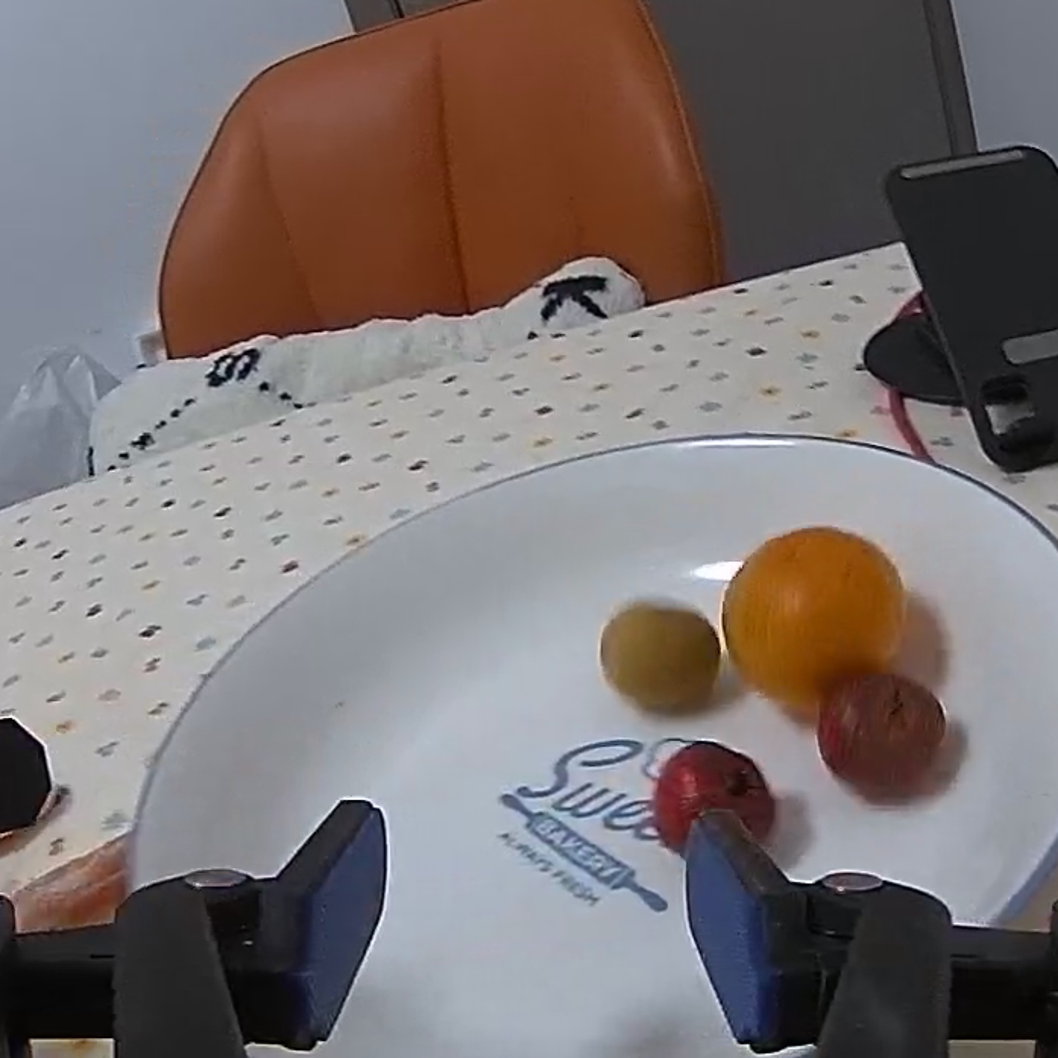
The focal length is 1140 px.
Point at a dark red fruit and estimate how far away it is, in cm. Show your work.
Pixel: (881, 724)
Edges: (850, 785), (903, 679)
Apparent size = sqrt((903 - 850)^2 + (785 - 679)^2) = 119 px
Real size ≈ 2.3 cm
Depth = focal length * real size / apparent size = 1140 * 2.3 / 119 = 22.0 cm
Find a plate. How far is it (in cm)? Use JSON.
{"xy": [527, 991], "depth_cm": 21.1}
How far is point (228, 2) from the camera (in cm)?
152.5
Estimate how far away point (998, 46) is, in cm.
142.5
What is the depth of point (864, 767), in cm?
21.5
